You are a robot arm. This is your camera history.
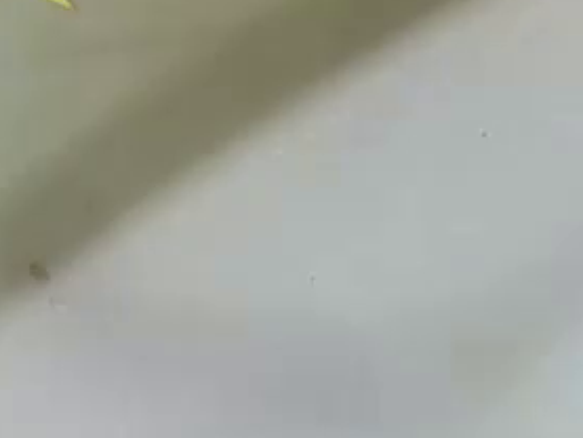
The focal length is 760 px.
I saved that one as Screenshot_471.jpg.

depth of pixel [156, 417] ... 0.247 m.
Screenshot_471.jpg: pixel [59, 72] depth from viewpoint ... 0.284 m.
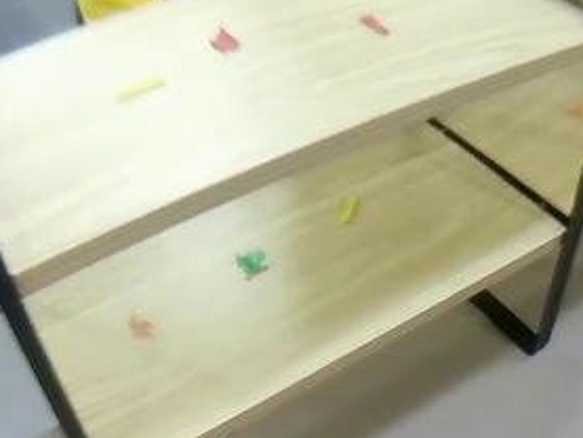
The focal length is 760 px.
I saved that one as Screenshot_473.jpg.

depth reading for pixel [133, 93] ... 0.417 m.
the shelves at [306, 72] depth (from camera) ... 0.425 m.
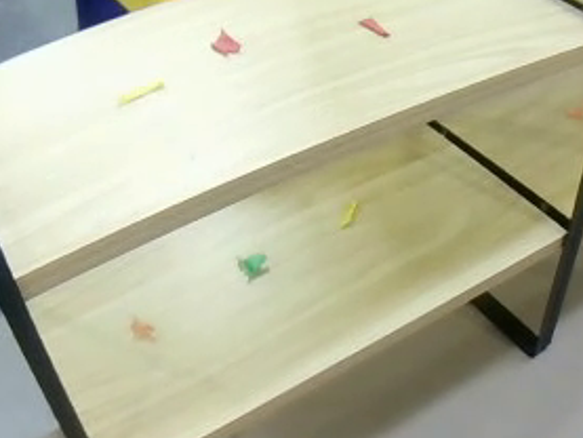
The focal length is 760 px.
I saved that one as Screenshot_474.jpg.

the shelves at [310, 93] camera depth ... 0.412 m.
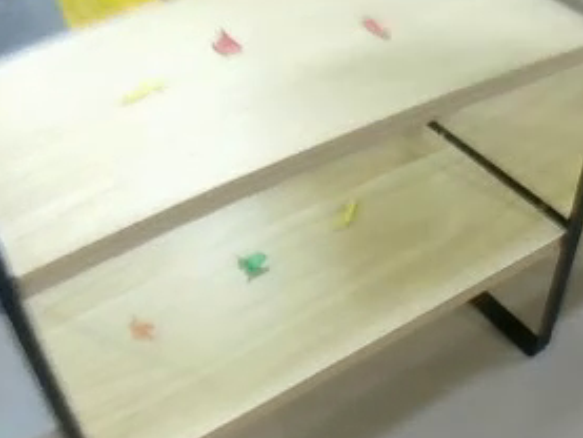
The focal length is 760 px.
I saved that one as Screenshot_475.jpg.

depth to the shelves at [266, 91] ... 0.415 m.
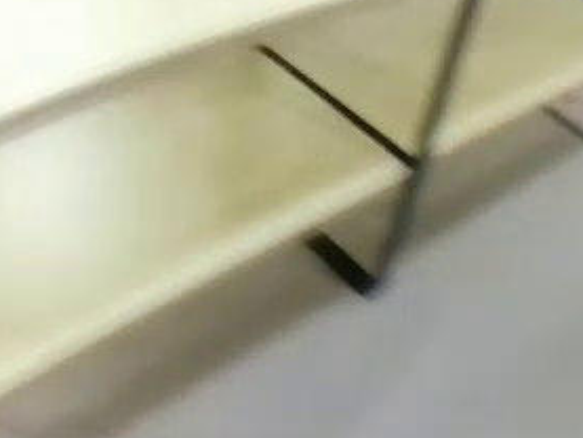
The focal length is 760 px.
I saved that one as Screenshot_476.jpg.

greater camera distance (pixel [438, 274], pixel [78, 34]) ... Pixel [438, 274].
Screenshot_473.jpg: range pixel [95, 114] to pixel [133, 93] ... 0.026 m.
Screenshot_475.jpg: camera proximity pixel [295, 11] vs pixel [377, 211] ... Pixel [295, 11].
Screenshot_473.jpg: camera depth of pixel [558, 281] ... 0.616 m.
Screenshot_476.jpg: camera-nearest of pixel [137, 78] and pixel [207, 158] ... Pixel [137, 78].
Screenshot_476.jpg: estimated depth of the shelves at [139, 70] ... 0.343 m.
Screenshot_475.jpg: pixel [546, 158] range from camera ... 0.653 m.
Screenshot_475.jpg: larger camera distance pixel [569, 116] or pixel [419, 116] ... Pixel [569, 116].
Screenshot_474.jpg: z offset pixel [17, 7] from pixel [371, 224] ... 2.663 m.
